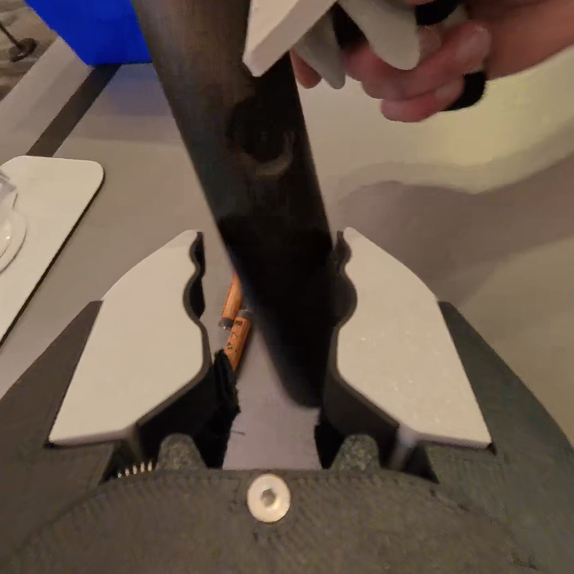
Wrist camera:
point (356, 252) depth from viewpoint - 111 millimeters
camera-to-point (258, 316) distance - 134 millimeters
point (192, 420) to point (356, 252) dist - 68 millimeters
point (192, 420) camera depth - 74 millimeters
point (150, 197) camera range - 296 millimeters
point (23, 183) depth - 344 millimeters
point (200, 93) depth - 95 millimeters
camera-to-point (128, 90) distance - 377 millimeters
